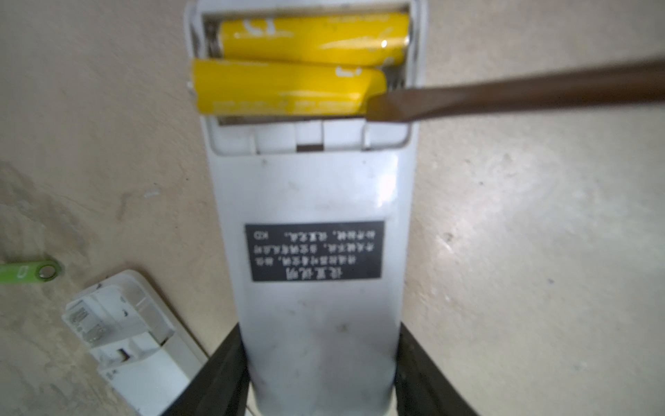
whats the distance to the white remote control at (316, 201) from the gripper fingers roughly 62 mm
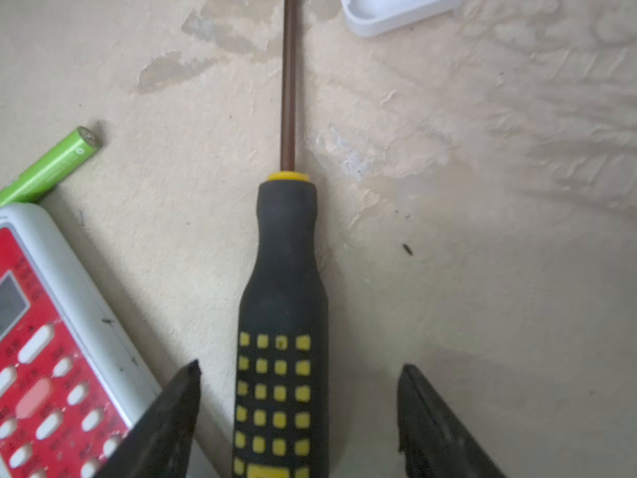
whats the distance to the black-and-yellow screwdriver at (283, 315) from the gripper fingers roughly 20 mm
